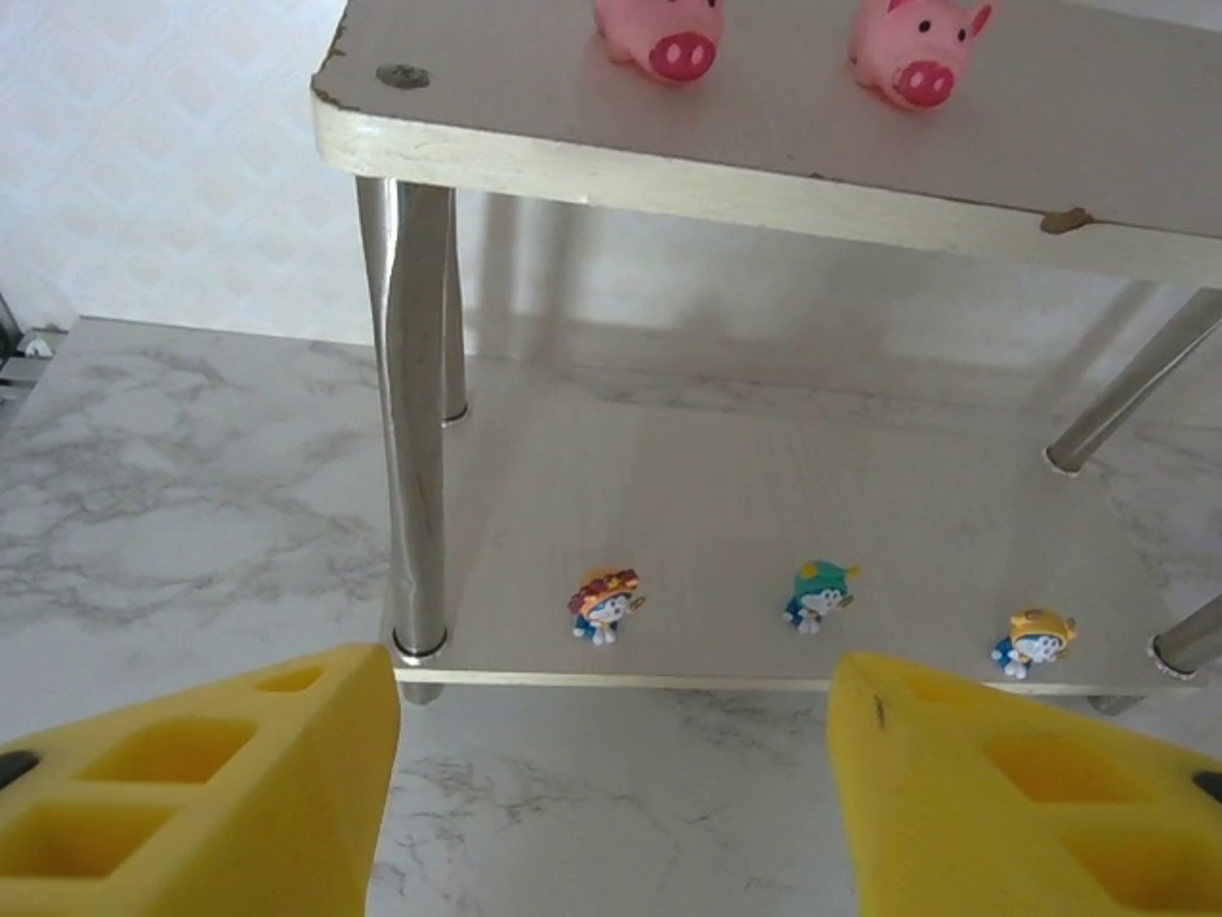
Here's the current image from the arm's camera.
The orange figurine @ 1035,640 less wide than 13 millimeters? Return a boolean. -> False
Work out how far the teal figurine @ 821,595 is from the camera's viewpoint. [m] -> ~0.404 meters
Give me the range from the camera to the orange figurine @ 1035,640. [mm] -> ~413 millimeters
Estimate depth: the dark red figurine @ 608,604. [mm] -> ~374 millimeters
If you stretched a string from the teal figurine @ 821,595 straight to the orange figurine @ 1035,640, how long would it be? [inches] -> ~5.0 inches
